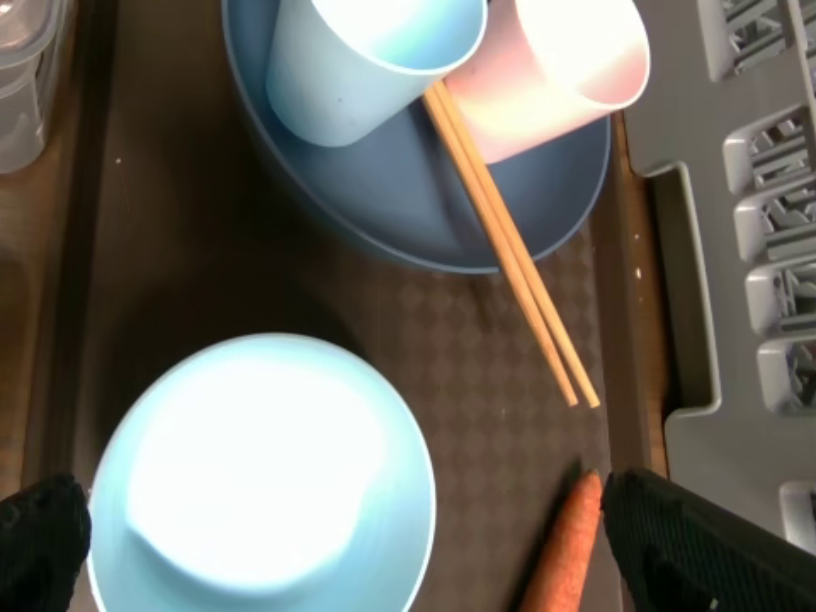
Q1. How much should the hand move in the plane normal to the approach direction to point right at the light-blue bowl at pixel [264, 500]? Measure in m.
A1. 0.031 m to the left; 0.096 m down

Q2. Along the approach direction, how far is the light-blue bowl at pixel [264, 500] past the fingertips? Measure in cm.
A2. 9.5 cm

